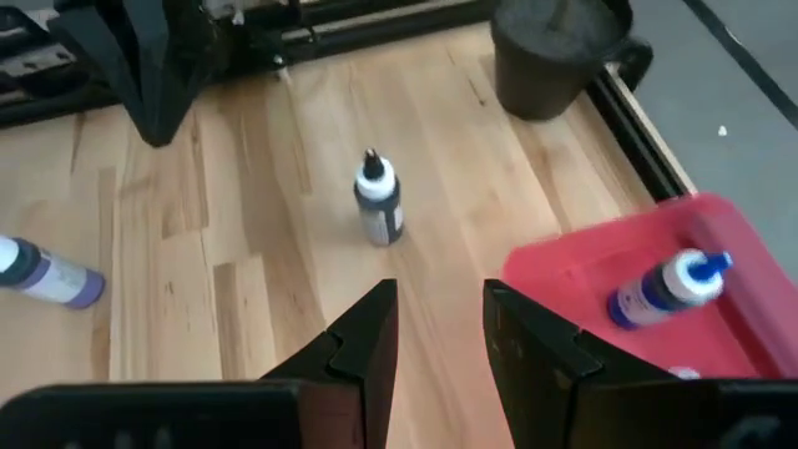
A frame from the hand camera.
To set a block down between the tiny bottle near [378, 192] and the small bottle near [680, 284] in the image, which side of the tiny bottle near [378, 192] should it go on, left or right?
Right
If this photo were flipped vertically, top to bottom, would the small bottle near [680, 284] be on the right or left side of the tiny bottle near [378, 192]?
Right
